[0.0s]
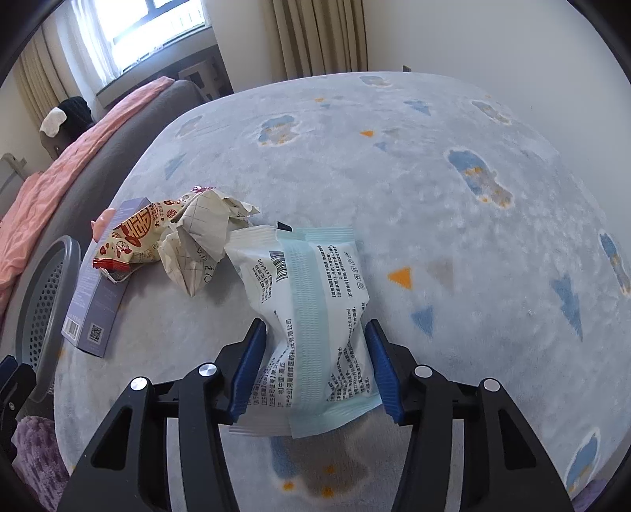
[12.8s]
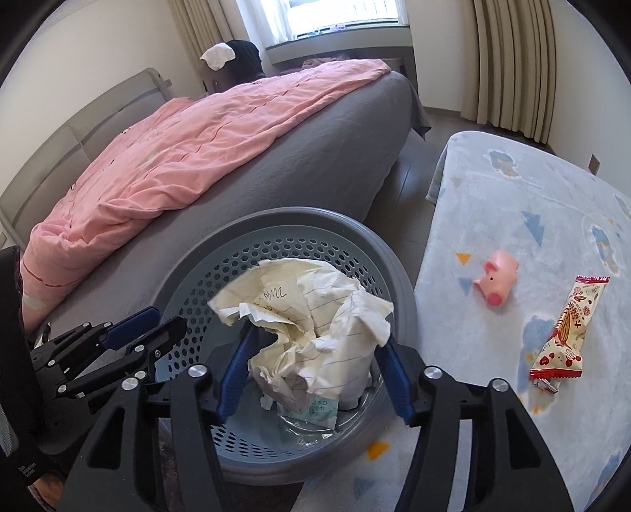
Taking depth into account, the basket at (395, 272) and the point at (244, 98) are 22.2 inches apart.
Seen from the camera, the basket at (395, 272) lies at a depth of 7.0 inches.
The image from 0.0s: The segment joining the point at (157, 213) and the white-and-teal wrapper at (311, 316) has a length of 6.4 inches.
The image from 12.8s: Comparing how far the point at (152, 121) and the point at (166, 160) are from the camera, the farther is the point at (152, 121).
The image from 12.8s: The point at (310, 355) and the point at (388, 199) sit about 38.8 inches from each other.
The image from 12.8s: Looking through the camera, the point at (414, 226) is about 34.1 inches away.
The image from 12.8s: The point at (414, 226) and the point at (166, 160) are 32.6 inches apart.
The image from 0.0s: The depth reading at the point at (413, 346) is 4.6 inches.
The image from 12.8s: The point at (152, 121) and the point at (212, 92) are 20.2 inches apart.
